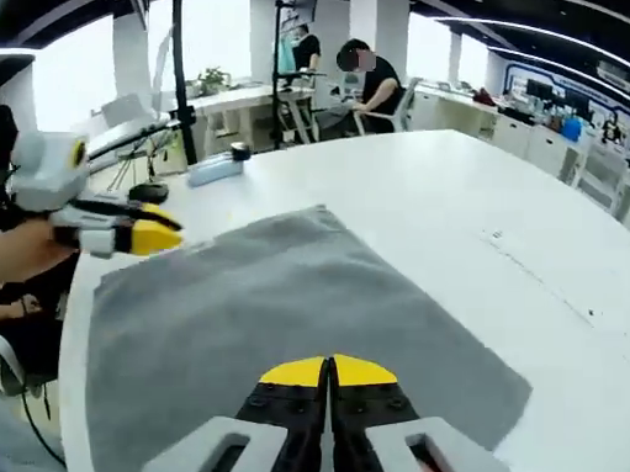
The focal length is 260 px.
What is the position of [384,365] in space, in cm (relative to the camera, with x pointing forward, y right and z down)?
(18.7, 5.5, 10.5)

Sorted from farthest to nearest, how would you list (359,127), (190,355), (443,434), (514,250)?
(359,127) → (514,250) → (190,355) → (443,434)

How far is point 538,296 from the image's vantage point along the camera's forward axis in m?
0.226

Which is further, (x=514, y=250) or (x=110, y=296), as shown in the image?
(x=514, y=250)

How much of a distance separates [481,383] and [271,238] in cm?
28.3

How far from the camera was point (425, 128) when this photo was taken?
9.028 feet

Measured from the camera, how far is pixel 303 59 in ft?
7.716

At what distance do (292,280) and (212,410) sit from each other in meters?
0.154

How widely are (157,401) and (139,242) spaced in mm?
138

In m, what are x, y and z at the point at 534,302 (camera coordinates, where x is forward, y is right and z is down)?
(0.220, 0.259, 0.078)

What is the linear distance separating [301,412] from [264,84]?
350.6 centimetres

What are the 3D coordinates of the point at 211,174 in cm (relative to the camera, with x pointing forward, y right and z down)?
(47.4, -20.3, -12.1)

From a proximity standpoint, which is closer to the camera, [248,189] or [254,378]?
[254,378]

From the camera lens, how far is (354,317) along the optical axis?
22.9 centimetres

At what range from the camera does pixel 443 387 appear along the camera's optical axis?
165 millimetres

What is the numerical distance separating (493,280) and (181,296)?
1.161ft

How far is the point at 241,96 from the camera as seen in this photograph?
1951 millimetres

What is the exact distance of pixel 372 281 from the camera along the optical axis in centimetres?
26.5

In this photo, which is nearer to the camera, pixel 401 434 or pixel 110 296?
pixel 401 434

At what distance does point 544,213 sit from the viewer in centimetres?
38.0

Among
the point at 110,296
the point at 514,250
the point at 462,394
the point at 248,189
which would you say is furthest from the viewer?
the point at 248,189

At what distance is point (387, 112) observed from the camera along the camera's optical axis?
1.785 m

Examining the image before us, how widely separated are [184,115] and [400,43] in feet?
15.514
